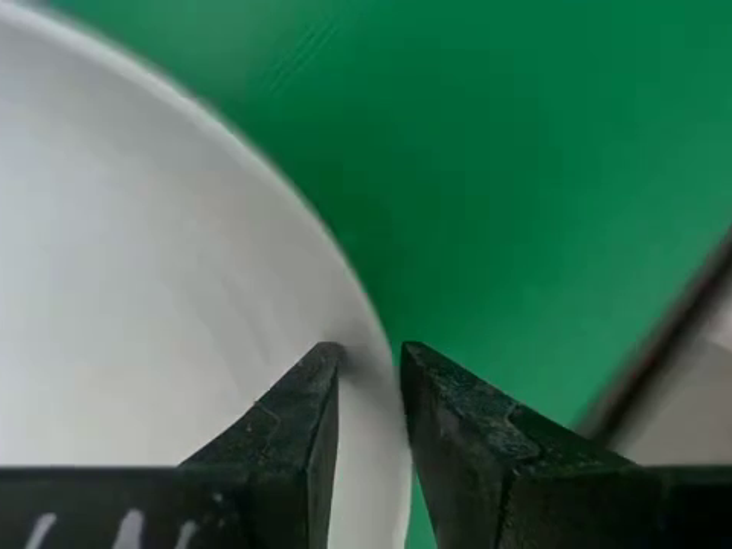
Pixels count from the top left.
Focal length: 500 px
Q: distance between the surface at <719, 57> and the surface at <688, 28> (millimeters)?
approx. 11 millimeters
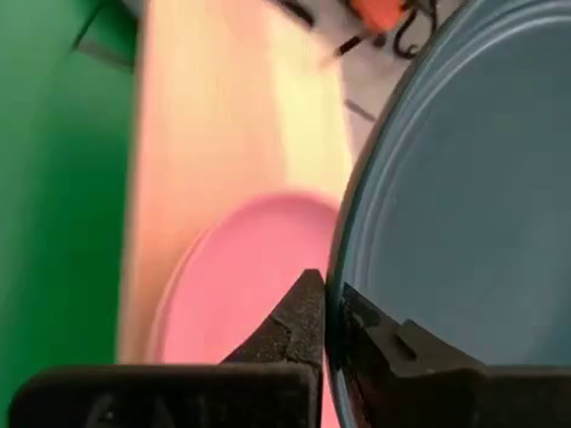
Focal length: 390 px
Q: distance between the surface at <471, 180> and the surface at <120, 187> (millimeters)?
approx. 293 millimeters
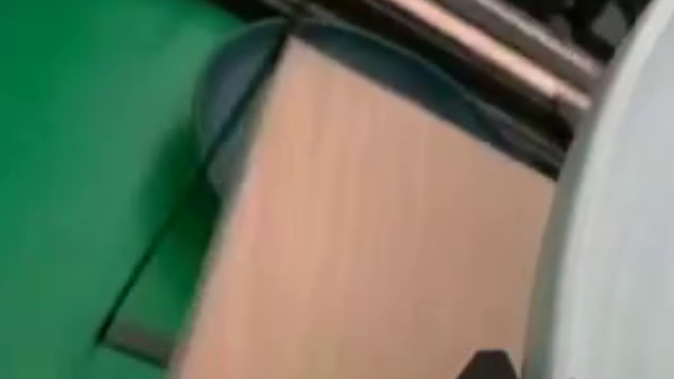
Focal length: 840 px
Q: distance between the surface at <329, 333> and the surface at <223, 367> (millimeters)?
approx. 23 millimeters
